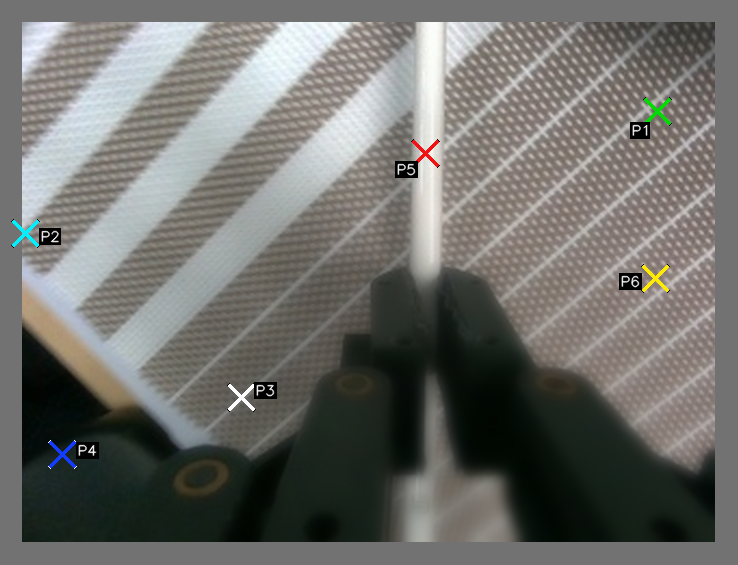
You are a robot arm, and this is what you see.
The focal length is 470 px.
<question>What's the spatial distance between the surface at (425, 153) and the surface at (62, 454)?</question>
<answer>13.0 cm</answer>
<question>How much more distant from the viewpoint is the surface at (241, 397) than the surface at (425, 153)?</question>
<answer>4.3 cm</answer>
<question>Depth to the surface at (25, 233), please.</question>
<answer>12.3 cm</answer>
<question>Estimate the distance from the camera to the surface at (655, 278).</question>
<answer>11.6 cm</answer>
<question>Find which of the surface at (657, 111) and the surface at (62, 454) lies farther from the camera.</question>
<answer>the surface at (62, 454)</answer>
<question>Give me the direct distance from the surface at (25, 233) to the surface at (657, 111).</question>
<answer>15.9 cm</answer>
